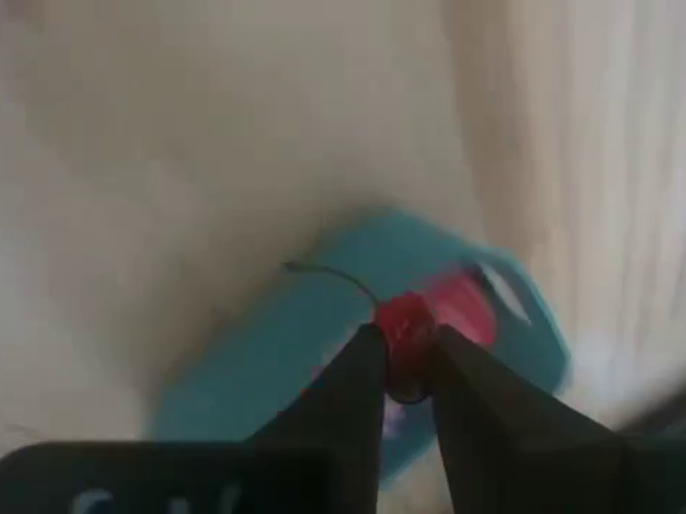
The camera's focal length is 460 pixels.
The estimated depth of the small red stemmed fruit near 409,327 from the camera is 10.2 centimeters.
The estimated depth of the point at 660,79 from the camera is 20.3 centimeters.
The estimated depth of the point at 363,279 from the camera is 16.4 centimeters.
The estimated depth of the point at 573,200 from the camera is 22.0 centimeters.
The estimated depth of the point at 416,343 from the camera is 10.0 centimeters.
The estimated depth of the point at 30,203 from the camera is 13.7 centimeters.
